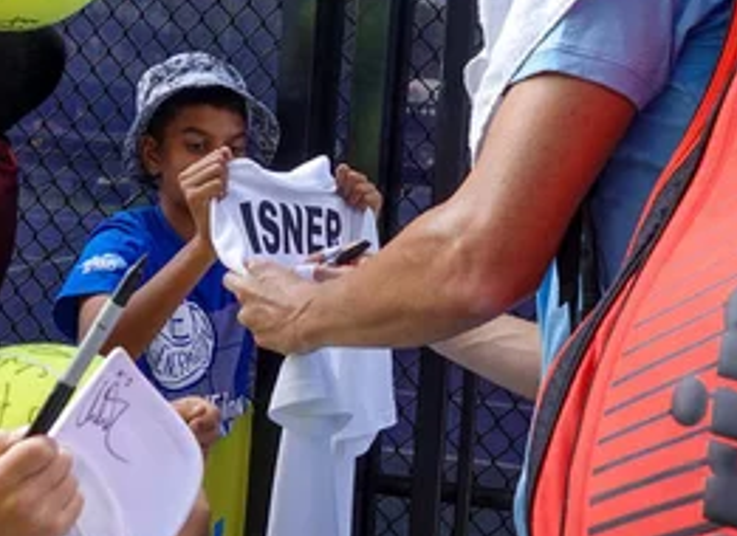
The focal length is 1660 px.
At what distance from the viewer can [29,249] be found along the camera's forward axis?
13409mm

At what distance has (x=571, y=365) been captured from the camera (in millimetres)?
1464

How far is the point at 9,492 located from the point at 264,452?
1809mm

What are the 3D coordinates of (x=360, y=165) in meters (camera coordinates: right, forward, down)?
(-0.02, 3.18, -0.20)

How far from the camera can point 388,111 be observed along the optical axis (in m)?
3.27

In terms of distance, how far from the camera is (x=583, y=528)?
4.43 ft

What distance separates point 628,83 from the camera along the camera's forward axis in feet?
5.30

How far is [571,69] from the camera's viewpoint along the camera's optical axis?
5.29 ft

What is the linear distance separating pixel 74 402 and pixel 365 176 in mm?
1763

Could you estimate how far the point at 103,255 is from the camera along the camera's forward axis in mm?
3053

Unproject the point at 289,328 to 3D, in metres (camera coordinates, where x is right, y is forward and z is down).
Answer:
(-0.09, 1.89, 0.07)

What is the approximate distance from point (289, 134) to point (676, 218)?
178cm

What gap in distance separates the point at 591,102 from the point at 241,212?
1.26m

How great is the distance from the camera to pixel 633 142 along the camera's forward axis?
1.67 metres

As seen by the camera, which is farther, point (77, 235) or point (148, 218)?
point (77, 235)

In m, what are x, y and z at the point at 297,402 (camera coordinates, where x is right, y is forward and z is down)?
(-0.12, 2.91, 0.23)

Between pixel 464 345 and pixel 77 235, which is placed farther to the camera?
pixel 77 235

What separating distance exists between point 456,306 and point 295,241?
1.19 m

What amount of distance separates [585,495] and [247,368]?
1.91 metres

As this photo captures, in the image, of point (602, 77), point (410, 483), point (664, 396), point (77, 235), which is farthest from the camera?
point (77, 235)

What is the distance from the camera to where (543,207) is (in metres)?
1.62

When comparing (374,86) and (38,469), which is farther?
(374,86)

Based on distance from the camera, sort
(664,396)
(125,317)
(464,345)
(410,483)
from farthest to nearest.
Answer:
(410,483) > (125,317) > (464,345) > (664,396)
